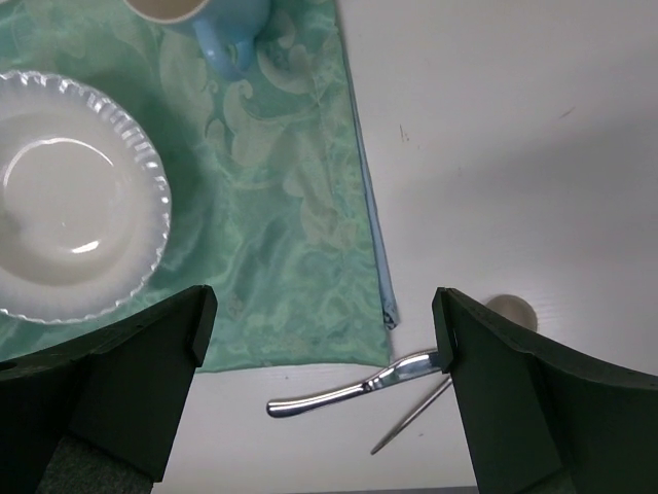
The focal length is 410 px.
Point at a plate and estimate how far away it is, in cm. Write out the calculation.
Pixel: (85, 196)
Opposite edges: (85, 85), (85, 320)
Apparent size = 320 - 85 = 235 px
True size ≈ 21.7 cm
Distance = focal length * true size / apparent size = 410 * 21.7 / 235 = 37.9 cm
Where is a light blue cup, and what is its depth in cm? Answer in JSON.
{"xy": [222, 25], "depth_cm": 26.8}
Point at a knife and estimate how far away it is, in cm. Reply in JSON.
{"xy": [418, 364], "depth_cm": 36.8}
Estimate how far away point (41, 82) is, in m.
0.351
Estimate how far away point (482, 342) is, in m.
0.106
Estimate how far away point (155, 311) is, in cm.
11.4
